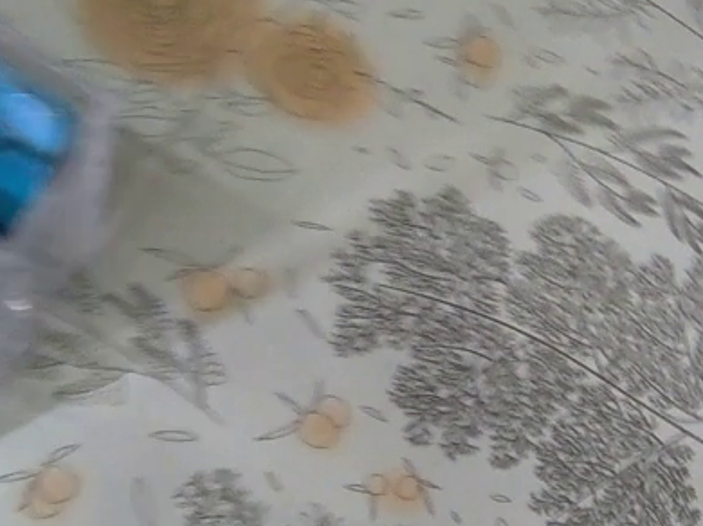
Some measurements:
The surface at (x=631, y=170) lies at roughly 22.0 centimetres from the camera.
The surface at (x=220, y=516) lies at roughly 18.4 centimetres from the camera.
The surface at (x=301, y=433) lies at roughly 19.0 centimetres from the camera.
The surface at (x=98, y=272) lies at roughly 18.5 centimetres from the camera.
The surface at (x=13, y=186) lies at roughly 13.9 centimetres from the camera.
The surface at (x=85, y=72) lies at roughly 19.0 centimetres from the camera.
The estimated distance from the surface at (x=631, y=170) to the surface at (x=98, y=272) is 16.1 centimetres.
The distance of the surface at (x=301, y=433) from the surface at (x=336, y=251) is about 5.1 centimetres.
